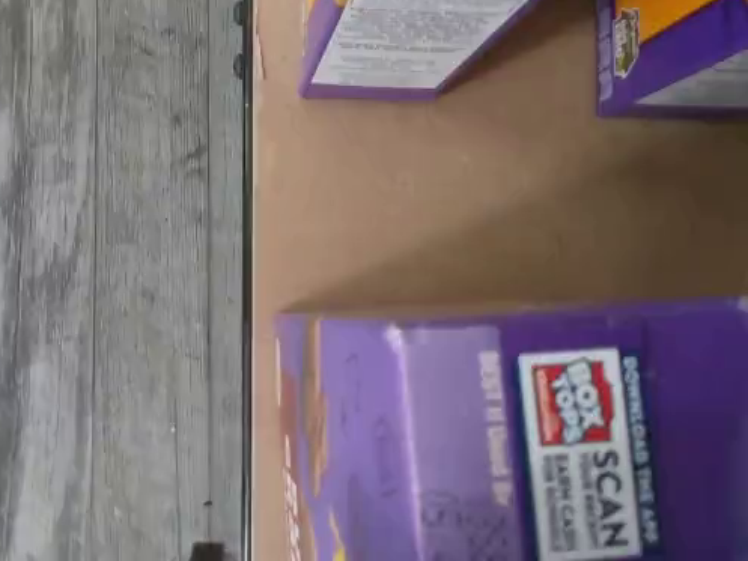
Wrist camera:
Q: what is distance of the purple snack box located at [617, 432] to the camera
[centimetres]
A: approximately 11.0 cm
